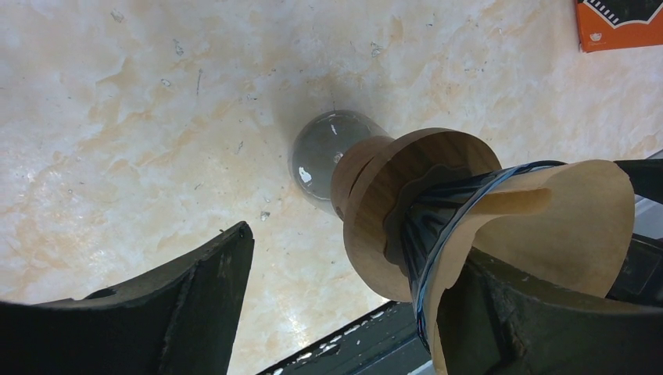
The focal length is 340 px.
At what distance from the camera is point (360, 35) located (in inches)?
11.00

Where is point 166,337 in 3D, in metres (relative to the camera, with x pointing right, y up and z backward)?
(-0.038, -0.033, -0.074)

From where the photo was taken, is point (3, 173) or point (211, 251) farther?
point (3, 173)

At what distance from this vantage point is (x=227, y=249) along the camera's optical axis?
11.4cm

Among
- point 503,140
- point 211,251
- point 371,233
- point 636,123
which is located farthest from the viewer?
point 636,123

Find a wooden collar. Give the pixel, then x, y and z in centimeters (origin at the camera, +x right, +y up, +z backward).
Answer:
(382, 195), at (2.2, -0.4, -16.2)

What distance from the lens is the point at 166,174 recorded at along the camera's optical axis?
25.8 cm

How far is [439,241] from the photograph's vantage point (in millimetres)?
112

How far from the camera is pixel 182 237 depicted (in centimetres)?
27.8

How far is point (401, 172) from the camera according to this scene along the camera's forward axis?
0.161 meters

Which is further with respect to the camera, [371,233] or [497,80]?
[497,80]

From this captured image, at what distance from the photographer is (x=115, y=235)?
0.844 ft

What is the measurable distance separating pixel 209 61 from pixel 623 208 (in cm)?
25.4

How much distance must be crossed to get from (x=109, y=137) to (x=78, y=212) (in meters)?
0.061

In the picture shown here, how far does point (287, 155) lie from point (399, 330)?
26.3 cm

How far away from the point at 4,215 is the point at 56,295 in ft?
0.232

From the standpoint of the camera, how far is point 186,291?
0.083 m

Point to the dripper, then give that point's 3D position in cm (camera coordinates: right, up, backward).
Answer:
(426, 226), at (3.7, -1.6, -13.9)

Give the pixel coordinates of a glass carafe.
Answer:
(320,151)

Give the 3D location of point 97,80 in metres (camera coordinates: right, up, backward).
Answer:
(-0.160, 0.072, -0.223)
